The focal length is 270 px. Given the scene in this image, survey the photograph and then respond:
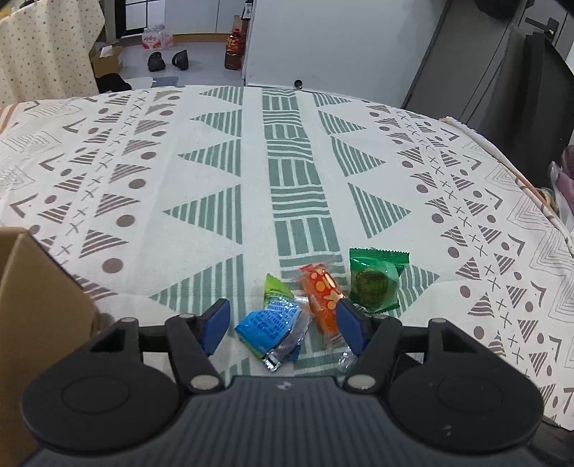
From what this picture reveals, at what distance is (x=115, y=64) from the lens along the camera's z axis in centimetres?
119.8

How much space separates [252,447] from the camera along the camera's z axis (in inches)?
1.56

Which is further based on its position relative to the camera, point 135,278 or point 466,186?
point 466,186

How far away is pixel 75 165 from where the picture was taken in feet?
0.802

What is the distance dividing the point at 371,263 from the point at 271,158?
0.554 ft

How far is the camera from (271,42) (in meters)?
1.074

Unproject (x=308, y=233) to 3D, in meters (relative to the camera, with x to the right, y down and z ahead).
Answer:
(0.022, -0.006, 0.233)

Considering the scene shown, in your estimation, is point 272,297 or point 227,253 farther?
point 227,253

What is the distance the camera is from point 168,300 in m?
0.173

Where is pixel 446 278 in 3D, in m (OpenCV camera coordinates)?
(0.161, 0.039, 0.227)

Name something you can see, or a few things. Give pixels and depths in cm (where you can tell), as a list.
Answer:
- small lime-green wrapper (275, 285): 17.7 cm
- table (200, 161): 26.5 cm
- cardboard box (32, 304)
- green packet (375, 282): 17.9 cm
- blue snack packet (270, 322): 15.7 cm
- orange packet (322, 294): 18.1 cm

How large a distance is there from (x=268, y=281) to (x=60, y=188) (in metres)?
0.264

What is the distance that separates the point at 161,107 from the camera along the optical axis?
1.040ft

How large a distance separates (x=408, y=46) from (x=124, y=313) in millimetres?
1587

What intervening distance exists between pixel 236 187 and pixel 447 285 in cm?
22.8

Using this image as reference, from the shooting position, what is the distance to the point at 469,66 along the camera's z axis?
784 millimetres

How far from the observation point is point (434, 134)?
1.311 feet

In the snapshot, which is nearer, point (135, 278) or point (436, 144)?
point (135, 278)
